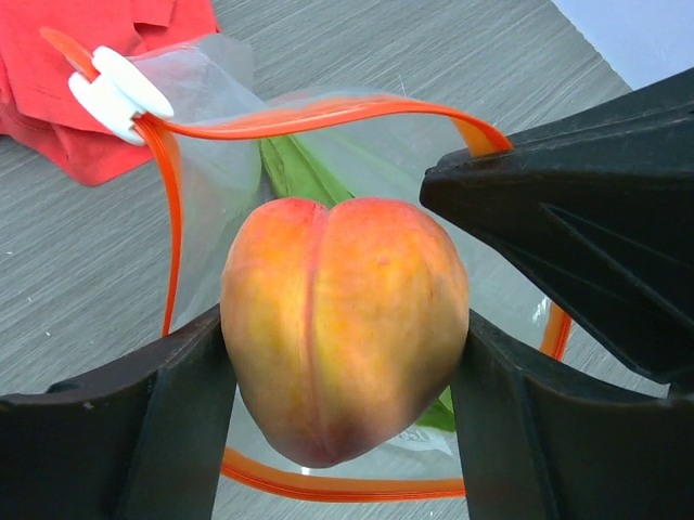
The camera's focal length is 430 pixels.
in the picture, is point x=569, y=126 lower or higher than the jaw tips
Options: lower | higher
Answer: higher
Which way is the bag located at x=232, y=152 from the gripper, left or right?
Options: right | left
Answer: left
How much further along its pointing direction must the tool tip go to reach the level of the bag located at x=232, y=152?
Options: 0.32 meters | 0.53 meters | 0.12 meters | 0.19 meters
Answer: 0.19 meters
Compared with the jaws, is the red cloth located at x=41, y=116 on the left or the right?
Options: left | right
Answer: left
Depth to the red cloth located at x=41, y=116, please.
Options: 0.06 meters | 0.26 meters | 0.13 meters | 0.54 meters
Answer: 0.26 meters
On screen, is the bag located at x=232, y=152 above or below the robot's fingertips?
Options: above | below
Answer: above
